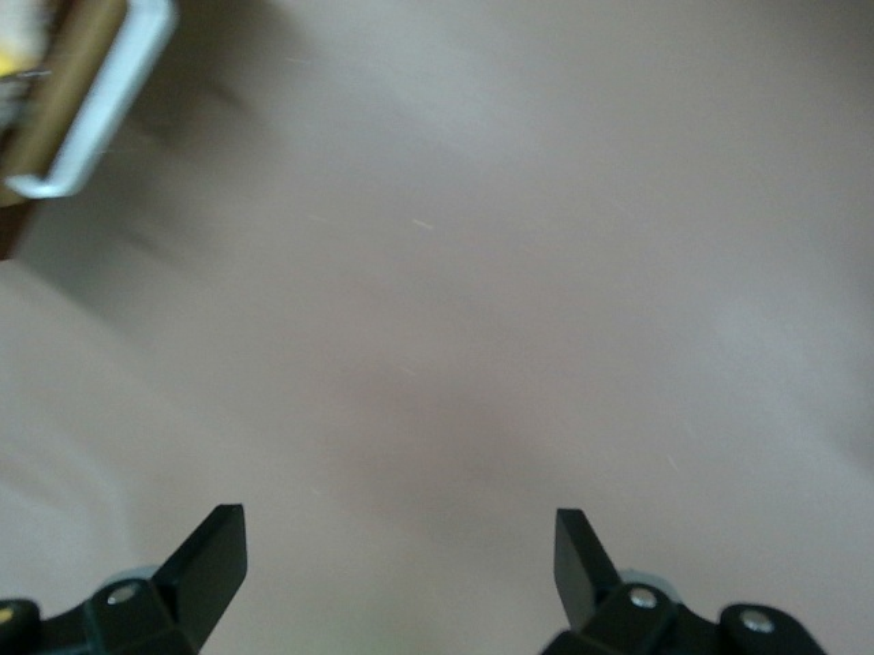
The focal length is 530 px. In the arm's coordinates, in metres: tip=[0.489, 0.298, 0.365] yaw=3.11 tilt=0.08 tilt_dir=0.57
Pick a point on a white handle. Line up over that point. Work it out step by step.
White handle: pixel (64, 171)
Spot straight below the gripper: (449, 329)
Offset right in the image ~ -0.265 m
Offset up in the image ~ 0.140 m
Image right, in the arm's axes = (cos(yaw), sin(yaw)) = (cos(3.11), sin(3.11)) = (-1.000, 0.032)
Image up, in the arm's axes = (-sin(yaw), cos(yaw)) = (-0.032, -1.000)
Move = offset right * image right + offset up * image up = -0.265 * (-1.000, 0.032) + 0.140 * (-0.032, -1.000) = (0.261, -0.148) m
New position = tip + move = (0.489, 0.298) + (0.261, -0.148) = (0.750, 0.150) m
Length of the move = sqrt(0.261**2 + (-0.148)**2) = 0.300 m
Lined up to begin with (within 0.02 m)? 0.300 >= 0.02, so no
